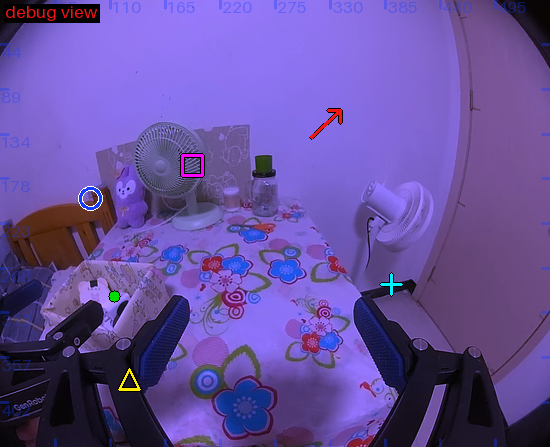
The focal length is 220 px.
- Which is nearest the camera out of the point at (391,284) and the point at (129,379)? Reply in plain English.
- the point at (129,379)
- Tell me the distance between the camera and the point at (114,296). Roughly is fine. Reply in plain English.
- Around 0.32 metres.
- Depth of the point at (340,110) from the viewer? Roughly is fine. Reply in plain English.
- I'd say 0.70 metres.
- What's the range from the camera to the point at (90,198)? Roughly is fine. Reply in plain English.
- 0.65 metres from the camera.
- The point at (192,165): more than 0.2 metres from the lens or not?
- Yep.
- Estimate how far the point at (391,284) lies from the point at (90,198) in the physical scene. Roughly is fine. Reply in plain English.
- 1.68 metres
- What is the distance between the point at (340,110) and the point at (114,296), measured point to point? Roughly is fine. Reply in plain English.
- Approximately 0.87 metres.
